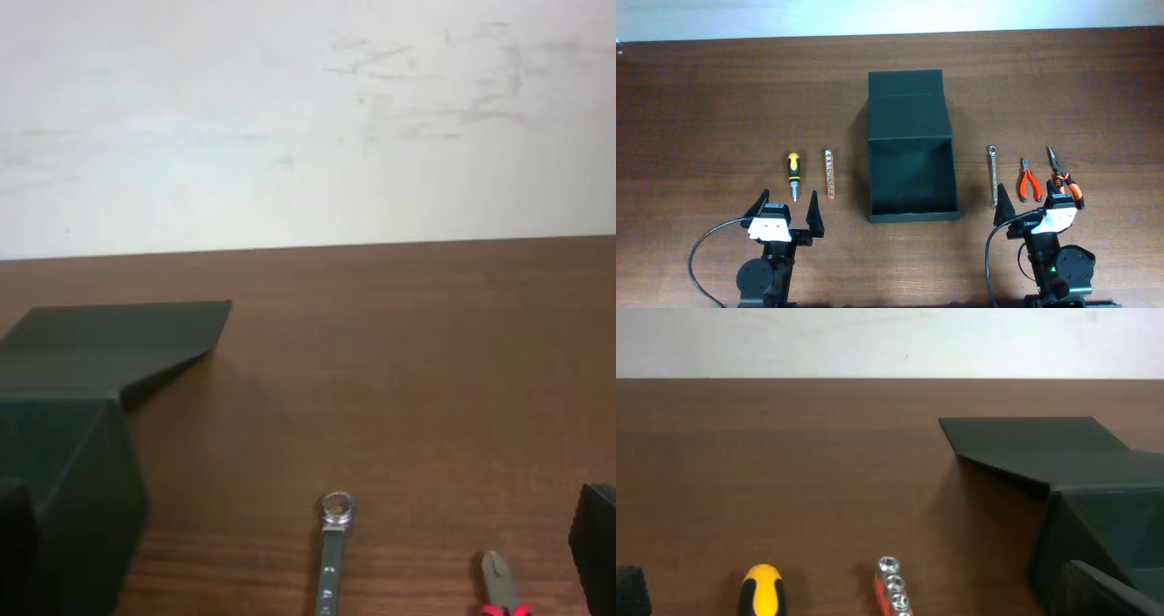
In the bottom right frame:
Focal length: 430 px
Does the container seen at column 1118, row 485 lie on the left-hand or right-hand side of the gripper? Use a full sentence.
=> To reach the container seen at column 1118, row 485, the hand has to go right.
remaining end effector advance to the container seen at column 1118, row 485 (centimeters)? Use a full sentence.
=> The along-axis distance from the fingertips to the container seen at column 1118, row 485 works out to 18.1 centimeters.
